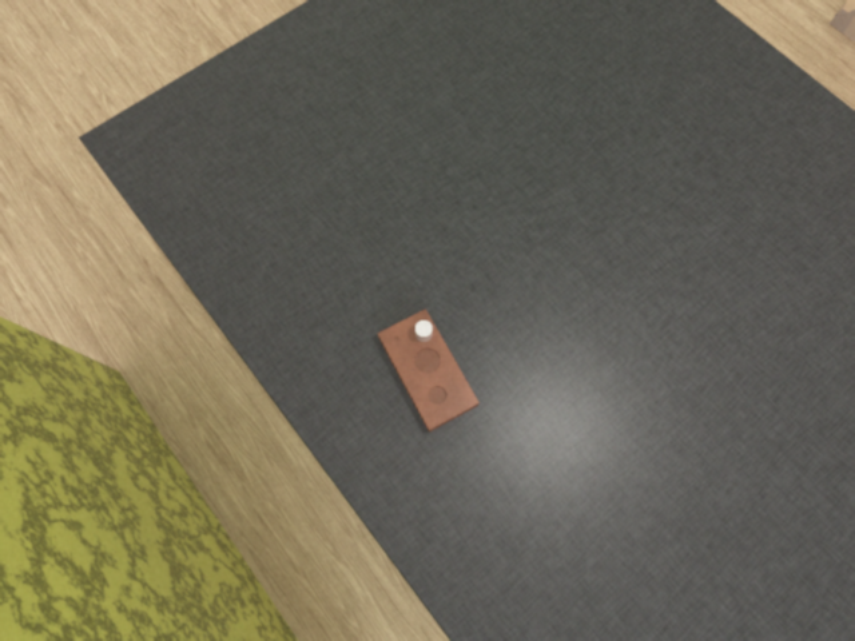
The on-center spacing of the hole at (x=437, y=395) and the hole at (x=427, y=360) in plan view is 4.7 cm.
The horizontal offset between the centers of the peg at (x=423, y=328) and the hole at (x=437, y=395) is 8.4 cm.
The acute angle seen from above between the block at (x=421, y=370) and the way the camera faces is 29 degrees.
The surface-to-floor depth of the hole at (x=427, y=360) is 0.3 cm.
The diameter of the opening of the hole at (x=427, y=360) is 3.4 cm.
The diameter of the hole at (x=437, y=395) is 2.4 cm.
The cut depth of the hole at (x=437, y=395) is 0.4 cm.
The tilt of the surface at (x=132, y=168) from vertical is 90 degrees.
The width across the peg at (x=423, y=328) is 2.2 cm.
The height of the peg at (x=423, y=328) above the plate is 2.5 cm.
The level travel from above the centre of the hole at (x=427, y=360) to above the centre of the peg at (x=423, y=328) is 3.7 cm.
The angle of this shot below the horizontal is 71 degrees.
